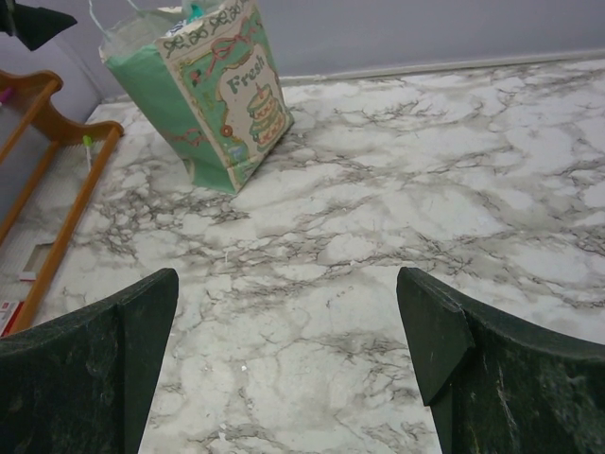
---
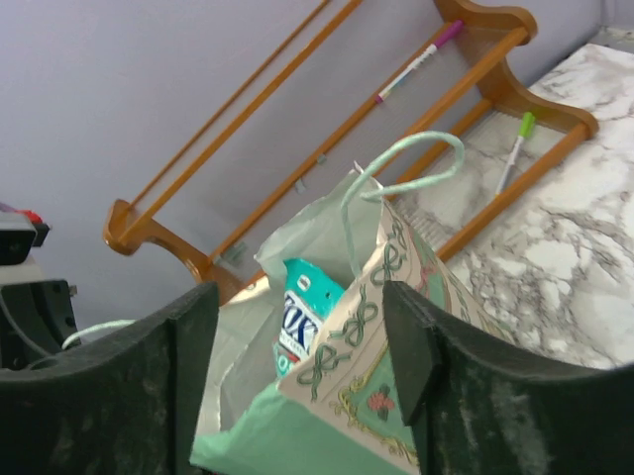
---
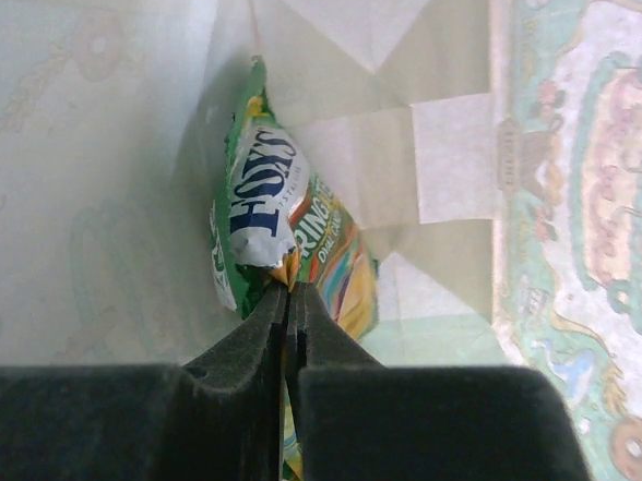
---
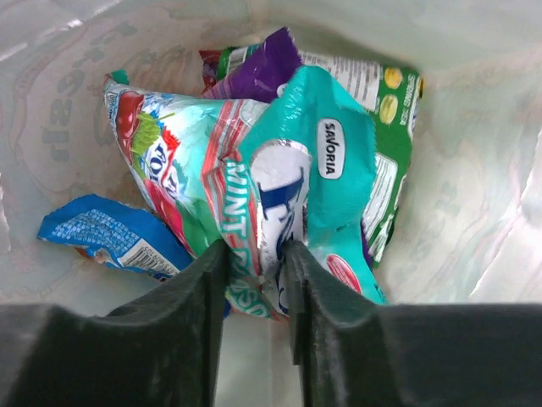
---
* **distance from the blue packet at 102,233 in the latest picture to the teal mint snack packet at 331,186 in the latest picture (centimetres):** 11
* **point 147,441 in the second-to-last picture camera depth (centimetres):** 3
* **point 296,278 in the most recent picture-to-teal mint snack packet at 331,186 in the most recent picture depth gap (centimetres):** 4
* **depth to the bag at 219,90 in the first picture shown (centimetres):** 52
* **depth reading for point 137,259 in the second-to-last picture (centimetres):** 17
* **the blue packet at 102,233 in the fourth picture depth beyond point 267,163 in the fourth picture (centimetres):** 4
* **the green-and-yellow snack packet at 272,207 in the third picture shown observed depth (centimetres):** 14
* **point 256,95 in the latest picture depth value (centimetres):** 15
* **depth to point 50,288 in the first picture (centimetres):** 62
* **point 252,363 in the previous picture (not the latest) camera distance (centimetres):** 8
